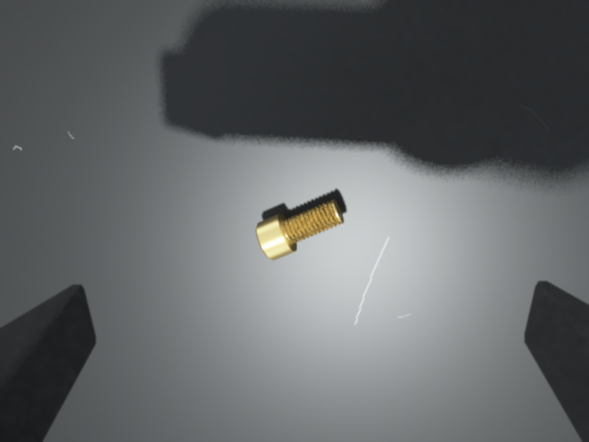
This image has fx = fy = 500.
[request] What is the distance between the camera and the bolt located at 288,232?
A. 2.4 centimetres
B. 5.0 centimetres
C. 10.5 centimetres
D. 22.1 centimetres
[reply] D
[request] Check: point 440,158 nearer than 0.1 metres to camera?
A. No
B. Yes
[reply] A
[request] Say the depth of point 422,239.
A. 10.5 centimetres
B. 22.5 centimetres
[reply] B
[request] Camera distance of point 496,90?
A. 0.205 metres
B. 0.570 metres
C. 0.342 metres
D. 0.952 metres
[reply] A
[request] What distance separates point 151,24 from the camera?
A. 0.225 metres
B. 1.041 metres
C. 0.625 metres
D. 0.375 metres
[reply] A
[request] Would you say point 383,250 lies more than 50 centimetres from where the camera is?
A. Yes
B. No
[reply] B
